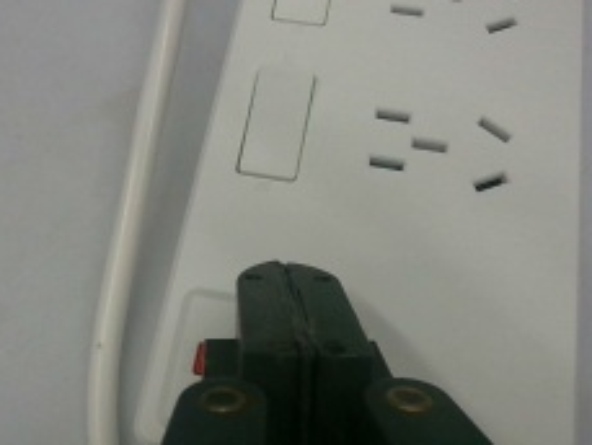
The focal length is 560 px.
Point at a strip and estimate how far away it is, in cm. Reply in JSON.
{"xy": [412, 161], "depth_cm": 12.7}
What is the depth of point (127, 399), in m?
0.138
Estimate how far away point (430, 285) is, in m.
0.119
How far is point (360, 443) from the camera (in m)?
0.074
